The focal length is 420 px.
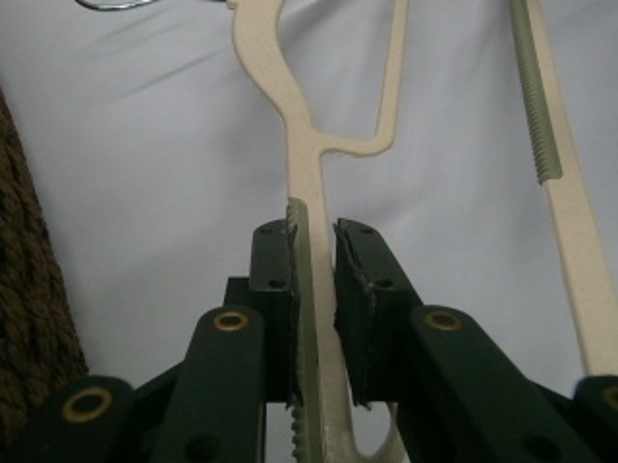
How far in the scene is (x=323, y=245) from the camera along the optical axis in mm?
100

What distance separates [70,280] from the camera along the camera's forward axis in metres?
0.161

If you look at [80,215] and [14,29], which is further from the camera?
[14,29]

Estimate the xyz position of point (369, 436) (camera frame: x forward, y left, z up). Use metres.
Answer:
(0.128, -0.018, -0.062)

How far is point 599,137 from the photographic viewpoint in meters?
0.188

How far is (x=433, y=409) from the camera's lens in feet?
0.221

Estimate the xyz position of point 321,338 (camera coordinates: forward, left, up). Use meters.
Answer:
(0.091, -0.002, -0.023)

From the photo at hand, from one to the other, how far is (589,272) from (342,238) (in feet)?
0.183

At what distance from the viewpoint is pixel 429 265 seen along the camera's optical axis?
0.538ft

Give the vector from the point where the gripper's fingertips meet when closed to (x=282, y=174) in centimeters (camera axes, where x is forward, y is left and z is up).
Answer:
(6.7, 1.1, 3.2)

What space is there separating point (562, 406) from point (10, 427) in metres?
0.113

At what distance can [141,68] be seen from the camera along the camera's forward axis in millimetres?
208

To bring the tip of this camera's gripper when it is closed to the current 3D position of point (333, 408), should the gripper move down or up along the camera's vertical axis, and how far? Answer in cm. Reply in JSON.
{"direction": "down", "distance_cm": 2.8}

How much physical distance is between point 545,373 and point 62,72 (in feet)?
0.829

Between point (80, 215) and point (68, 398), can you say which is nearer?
point (68, 398)

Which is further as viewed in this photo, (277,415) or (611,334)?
(277,415)

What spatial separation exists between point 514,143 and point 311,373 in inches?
5.82

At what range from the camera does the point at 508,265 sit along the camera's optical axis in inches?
6.45

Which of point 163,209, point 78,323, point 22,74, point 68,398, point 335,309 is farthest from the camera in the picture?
point 22,74

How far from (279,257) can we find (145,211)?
0.108 m

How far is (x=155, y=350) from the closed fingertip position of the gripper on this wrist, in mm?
76

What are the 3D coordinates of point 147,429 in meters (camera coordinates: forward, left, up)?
(0.060, 0.024, -0.030)

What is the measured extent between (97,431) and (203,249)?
11.9 cm

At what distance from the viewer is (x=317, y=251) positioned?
0.323ft

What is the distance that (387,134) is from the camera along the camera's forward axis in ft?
0.608

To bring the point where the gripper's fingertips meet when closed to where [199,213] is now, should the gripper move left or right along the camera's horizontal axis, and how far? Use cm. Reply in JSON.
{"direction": "left", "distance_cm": 4.5}

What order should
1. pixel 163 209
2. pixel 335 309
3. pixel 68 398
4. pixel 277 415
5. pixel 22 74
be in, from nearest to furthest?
1. pixel 68 398
2. pixel 335 309
3. pixel 277 415
4. pixel 163 209
5. pixel 22 74
